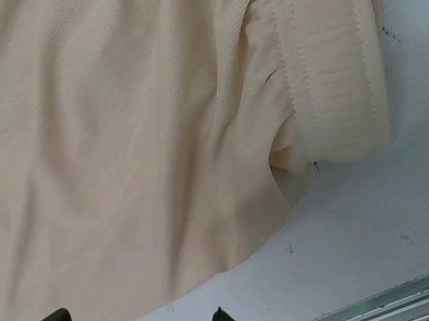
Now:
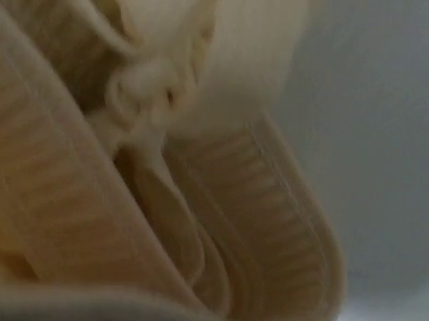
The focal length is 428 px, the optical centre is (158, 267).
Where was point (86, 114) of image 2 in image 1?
out of view
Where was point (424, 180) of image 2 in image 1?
out of view
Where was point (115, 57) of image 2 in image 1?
out of view
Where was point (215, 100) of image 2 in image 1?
out of view
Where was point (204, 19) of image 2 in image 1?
out of view
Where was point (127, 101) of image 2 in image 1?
out of view
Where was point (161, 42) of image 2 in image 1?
out of view
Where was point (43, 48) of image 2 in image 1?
out of view
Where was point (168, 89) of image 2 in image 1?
out of view
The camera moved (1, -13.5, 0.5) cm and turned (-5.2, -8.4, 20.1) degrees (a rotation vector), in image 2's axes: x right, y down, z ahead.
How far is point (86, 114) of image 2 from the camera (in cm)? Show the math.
Same point in image 1: out of view, so can't triangulate
Depth ~ 8.9 cm
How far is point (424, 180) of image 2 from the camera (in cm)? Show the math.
Same point in image 1: out of view, so can't triangulate
Depth ~ 10.8 cm
